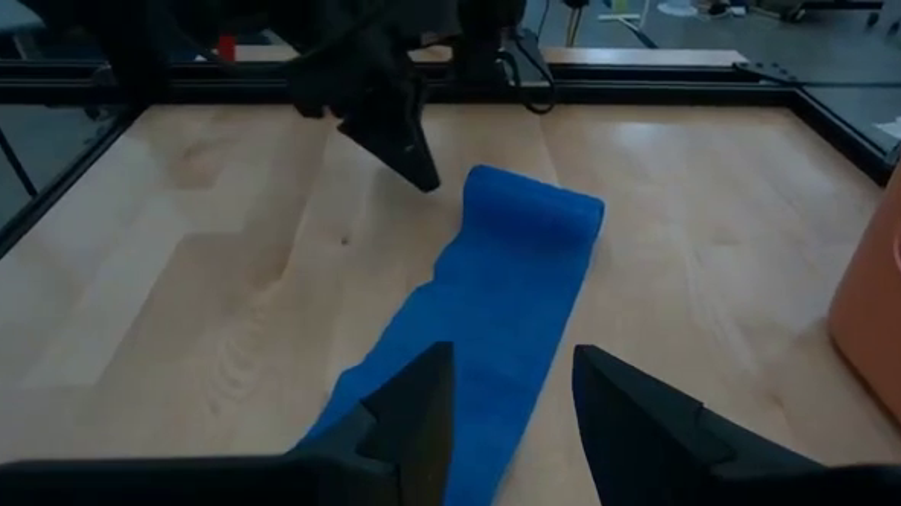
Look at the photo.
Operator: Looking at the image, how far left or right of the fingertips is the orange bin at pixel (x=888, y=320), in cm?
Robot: 21.5 cm to the right
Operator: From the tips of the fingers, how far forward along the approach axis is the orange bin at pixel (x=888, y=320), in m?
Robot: 0.142 m
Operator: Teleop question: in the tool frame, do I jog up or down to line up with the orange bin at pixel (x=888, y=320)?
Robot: down
